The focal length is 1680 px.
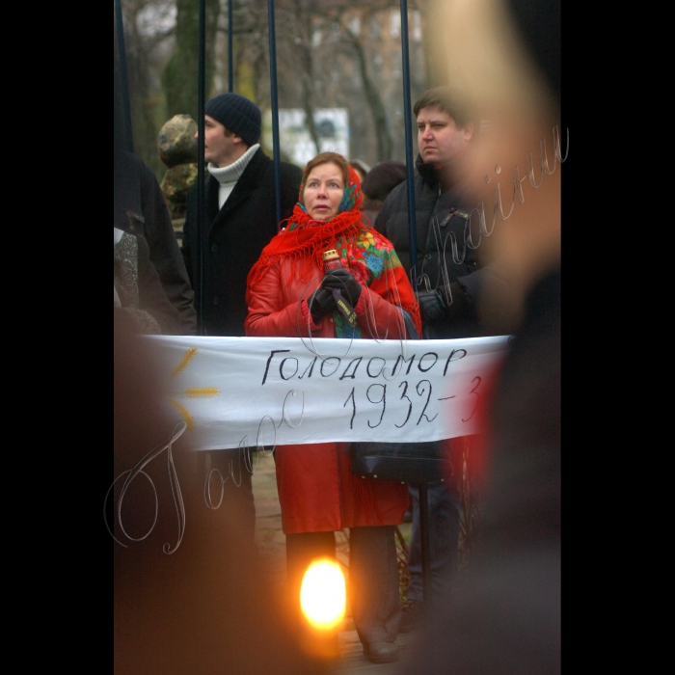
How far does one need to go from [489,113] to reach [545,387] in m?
0.83

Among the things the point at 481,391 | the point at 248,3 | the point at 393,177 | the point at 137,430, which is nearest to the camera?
the point at 137,430

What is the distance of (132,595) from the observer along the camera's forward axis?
421cm

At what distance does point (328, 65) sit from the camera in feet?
54.5

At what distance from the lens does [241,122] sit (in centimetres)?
526

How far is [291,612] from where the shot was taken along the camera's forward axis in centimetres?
473

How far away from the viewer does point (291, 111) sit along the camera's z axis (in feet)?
57.4

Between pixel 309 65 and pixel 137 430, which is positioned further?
pixel 309 65

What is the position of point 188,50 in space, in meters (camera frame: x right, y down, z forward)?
(-0.91, -1.75, 10.23)

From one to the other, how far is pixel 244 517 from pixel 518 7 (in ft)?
5.50

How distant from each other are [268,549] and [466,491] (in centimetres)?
73

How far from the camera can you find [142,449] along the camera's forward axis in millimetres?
4148

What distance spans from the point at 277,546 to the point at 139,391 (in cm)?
168

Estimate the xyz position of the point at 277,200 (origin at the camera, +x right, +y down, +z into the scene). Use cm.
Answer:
(-18, -40, 494)

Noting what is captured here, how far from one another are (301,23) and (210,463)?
34.5 feet

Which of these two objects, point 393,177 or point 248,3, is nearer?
point 393,177

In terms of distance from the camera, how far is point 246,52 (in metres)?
14.3

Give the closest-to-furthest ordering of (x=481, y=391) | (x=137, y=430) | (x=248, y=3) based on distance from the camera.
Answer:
(x=137, y=430), (x=481, y=391), (x=248, y=3)

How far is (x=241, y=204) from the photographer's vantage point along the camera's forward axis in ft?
17.6

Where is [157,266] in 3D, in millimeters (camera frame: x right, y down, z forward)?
(-487, -192, 4547)

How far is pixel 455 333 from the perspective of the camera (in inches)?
194

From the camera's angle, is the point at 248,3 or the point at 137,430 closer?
the point at 137,430

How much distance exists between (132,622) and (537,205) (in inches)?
66.4
